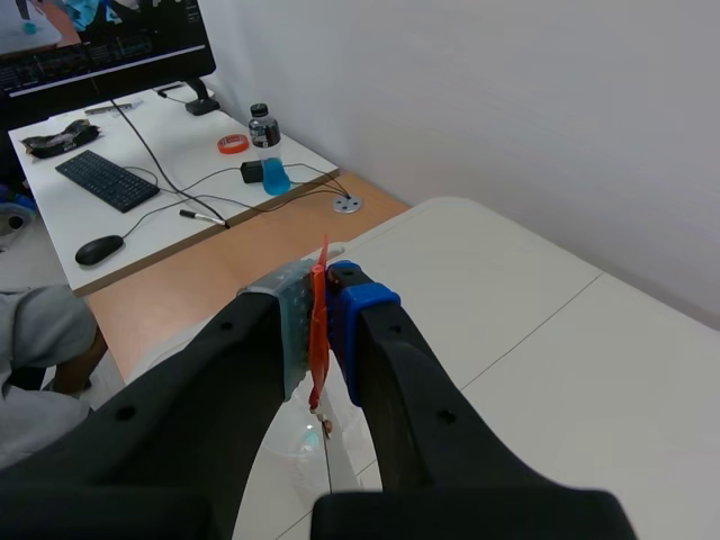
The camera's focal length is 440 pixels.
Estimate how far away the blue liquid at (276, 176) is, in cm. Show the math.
Real span ≈ 9.1 cm
Endpoints: (276, 159), (276, 195)
Span in the image = 195 - 159 = 36 px
Distance = focal length · real span / span in the image = 440 · 9.1 / 36 = 111.2 cm
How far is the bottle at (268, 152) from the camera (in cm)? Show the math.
Real span ≈ 22.7 cm
Endpoints: (258, 104), (278, 193)
Span in the image = √((278 - 258)² + (193 - 104)²) = 91 px
Distance = focal length · real span / span in the image = 440 · 22.7 / 91 = 109.8 cm
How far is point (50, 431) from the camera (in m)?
0.939
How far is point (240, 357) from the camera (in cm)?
8.5
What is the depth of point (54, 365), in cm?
118.7
